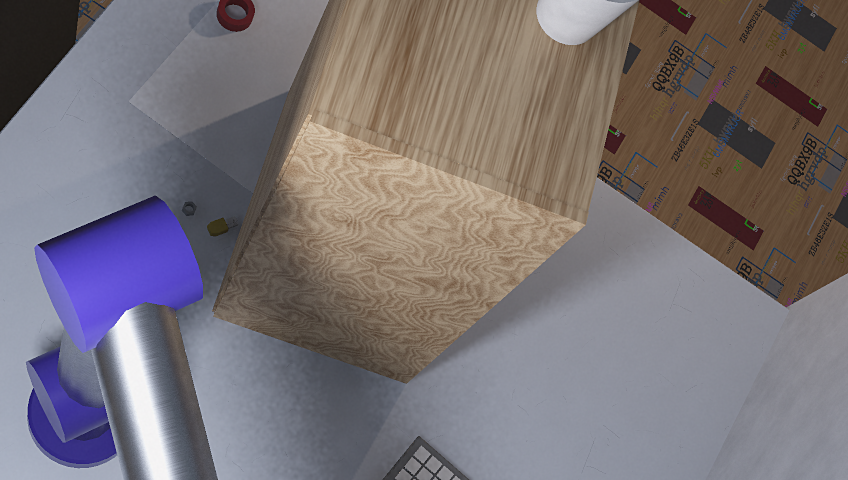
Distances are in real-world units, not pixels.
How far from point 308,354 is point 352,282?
279mm

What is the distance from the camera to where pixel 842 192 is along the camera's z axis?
296.1 centimetres

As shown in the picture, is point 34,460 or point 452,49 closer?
point 452,49

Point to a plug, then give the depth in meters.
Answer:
(221, 226), 1.792 meters

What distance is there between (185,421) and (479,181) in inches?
12.79

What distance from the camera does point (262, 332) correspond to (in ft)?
5.808

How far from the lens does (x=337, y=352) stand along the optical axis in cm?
176.4

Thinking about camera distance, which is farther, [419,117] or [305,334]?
[305,334]

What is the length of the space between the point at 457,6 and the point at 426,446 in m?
0.673

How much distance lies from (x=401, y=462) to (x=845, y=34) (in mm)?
1795

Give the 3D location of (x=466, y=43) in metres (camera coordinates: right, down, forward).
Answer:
(0.038, -0.177, 1.280)

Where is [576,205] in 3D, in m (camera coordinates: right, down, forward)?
(0.135, -0.031, 1.256)

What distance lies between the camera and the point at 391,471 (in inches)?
68.87

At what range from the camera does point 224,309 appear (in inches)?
68.03

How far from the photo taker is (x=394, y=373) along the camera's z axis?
5.838 ft

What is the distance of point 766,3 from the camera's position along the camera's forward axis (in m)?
3.067

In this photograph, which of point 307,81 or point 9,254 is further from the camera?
point 9,254

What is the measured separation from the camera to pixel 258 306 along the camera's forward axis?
1.684 m
